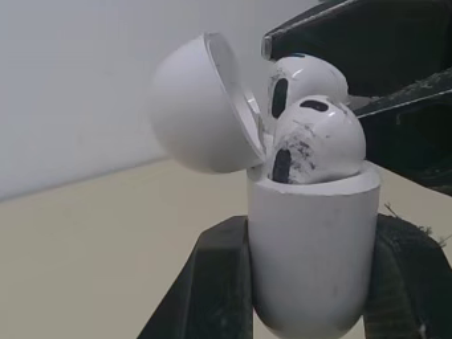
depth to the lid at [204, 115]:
8 centimetres
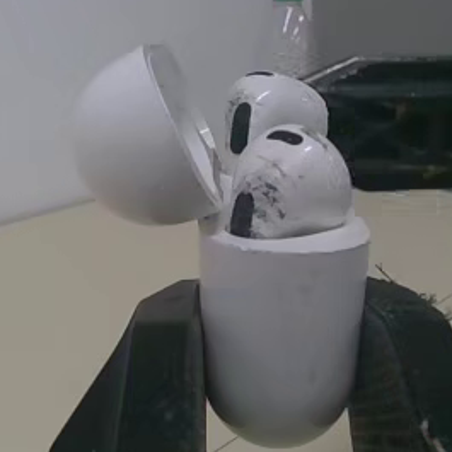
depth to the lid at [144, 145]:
8 centimetres
